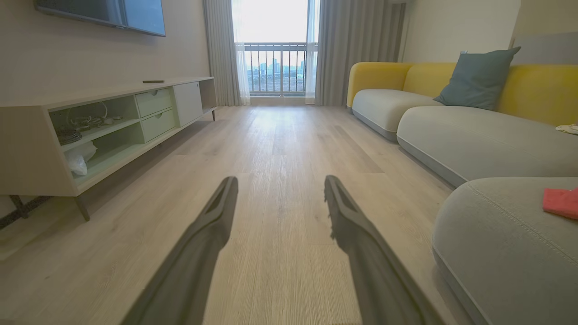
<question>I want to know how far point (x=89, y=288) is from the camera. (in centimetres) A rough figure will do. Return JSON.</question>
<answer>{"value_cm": 65}</answer>
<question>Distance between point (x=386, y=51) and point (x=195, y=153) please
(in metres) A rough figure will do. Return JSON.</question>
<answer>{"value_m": 3.38}</answer>
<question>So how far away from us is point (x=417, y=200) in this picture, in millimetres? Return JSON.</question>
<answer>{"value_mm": 1098}</answer>
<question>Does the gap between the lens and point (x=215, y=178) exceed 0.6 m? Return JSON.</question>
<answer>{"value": true}</answer>
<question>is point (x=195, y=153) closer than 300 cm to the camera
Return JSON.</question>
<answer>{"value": true}</answer>
